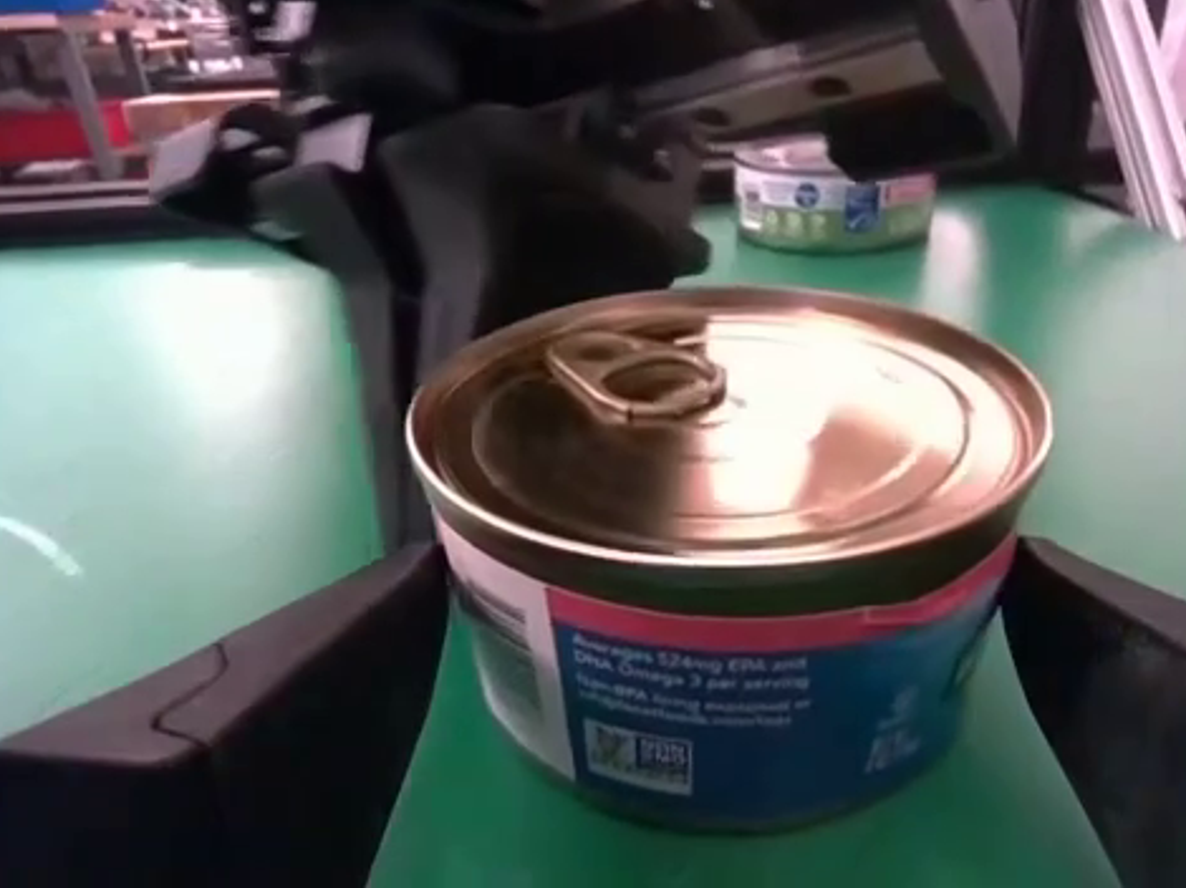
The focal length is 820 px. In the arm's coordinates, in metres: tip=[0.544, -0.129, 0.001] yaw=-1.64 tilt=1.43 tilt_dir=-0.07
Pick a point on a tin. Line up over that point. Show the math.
Tin: at (730, 462)
Going straight down, the gripper lands at: (735, 583)
Offset right in the image ≈ 0.000 m
Offset up in the image ≈ 0.003 m
Image right, in the arm's axes = (cos(yaw), sin(yaw)) = (cos(-1.64), sin(-1.64)) = (-0.069, -0.998)
Image up, in the arm's axes = (-sin(yaw), cos(yaw)) = (0.998, -0.069)
Move = offset right · image right + offset up · image up = 0.000 · (-0.069, -0.998) + 0.003 · (0.998, -0.069) = (0.003, 0.000) m
New position = tip + move = (0.544, -0.129) + (0.003, 0.000) = (0.547, -0.129) m
Length of the move = √(0.003² + 0.000²) = 0.003 m
Already lined up (within 0.02 m)? 0.003 < 0.02, so yes
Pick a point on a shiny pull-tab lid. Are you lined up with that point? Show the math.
Shiny pull-tab lid: at (634, 379)
Going straight down, the gripper lands at: (735, 583)
Offset right in the image ≈ -0.013 m
Offset up in the image ≈ 0.025 m
Image right, in the arm's axes = (cos(yaw), sin(yaw)) = (cos(-1.64), sin(-1.64)) = (-0.069, -0.998)
Image up, in the arm's axes = (-sin(yaw), cos(yaw)) = (0.998, -0.069)
Move = offset right · image right + offset up · image up = -0.013 · (-0.069, -0.998) + 0.025 · (0.998, -0.069) = (0.026, 0.011) m
New position = tip + move = (0.544, -0.129) + (0.026, 0.011) = (0.570, -0.118) m
Length of the move = √(0.026² + 0.011²) = 0.028 m
Lined up (within 0.02 m)? 0.028 ≥ 0.02, so no
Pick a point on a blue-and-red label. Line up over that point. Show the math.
Blue-and-red label: at (740, 722)
Going straight down, the gripper lands at: (735, 583)
Offset right in the image ≈ -0.001 m
Offset up in the image ≈ -0.021 m
Image right, in the arm's axes = (cos(yaw), sin(yaw)) = (cos(-1.64), sin(-1.64)) = (-0.069, -0.998)
Image up, in the arm's axes = (-sin(yaw), cos(yaw)) = (0.998, -0.069)
Move = offset right · image right + offset up · image up = -0.001 · (-0.069, -0.998) + (-0.021) · (0.998, -0.069) = (-0.021, 0.002) m
New position = tip + move = (0.544, -0.129) + (-0.021, 0.002) = (0.523, -0.127) m
Length of the move = √((-0.021)² + 0.002²) = 0.021 m
Already lined up (within 0.02 m)? 0.021 ≥ 0.02, so no
